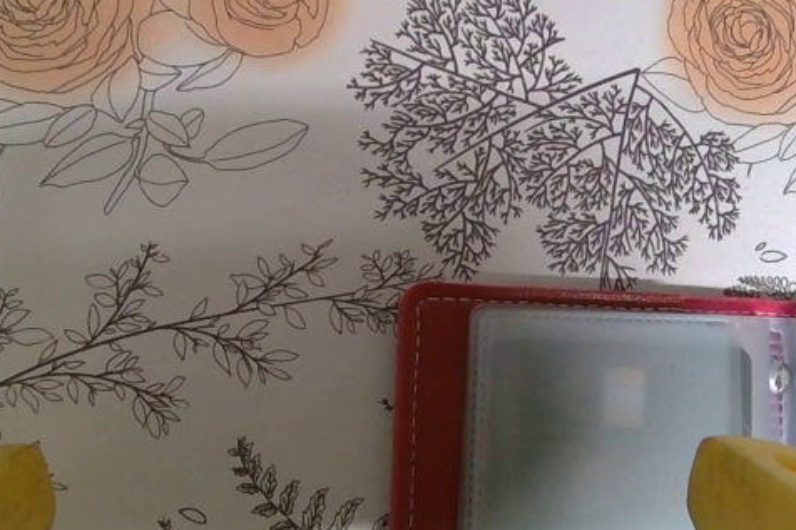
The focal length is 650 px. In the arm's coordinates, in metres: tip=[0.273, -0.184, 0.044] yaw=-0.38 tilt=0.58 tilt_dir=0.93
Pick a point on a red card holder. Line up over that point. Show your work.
Red card holder: at (438, 313)
Where the gripper would land: (345, 428)
Offset right in the picture ≈ 0.017 m
Offset up in the picture ≈ 0.022 m
Picture right, in the arm's axes = (cos(yaw), sin(yaw)) = (cos(-0.38), sin(-0.38)) = (0.929, -0.371)
Picture up, in the arm's axes = (-sin(yaw), cos(yaw)) = (0.371, 0.929)
Move = offset right * picture right + offset up * picture up = 0.017 * (0.929, -0.371) + 0.022 * (0.371, 0.929) = (0.024, 0.014) m
Target = tip + move = (0.273, -0.184) + (0.024, 0.014) = (0.297, -0.170) m
Distance to move = sqrt(0.024^2 + 0.014^2) = 0.028 m
Lined up to begin with (within 0.02 m)? 0.028 >= 0.02, so no
